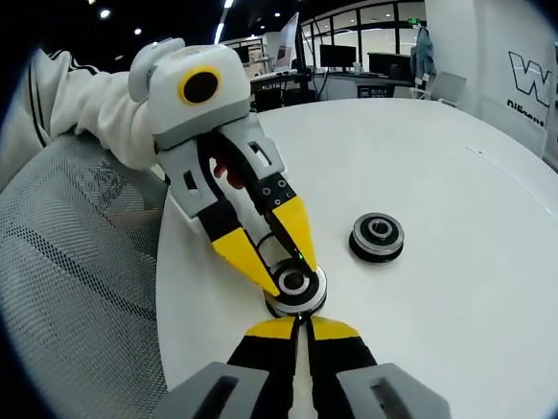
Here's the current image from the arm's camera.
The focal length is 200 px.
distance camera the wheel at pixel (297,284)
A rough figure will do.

117 mm.

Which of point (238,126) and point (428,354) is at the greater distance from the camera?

Point (238,126).

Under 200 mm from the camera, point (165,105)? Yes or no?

Yes.

